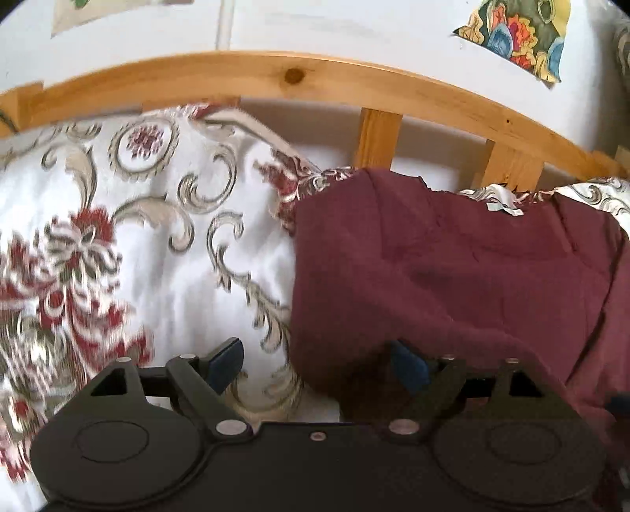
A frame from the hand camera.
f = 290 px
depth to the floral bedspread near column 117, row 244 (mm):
179
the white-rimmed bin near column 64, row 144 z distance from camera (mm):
not in view
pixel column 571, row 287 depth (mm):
221
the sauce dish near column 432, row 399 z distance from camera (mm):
no sauce dish in view
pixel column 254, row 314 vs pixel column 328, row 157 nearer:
pixel column 254, row 314
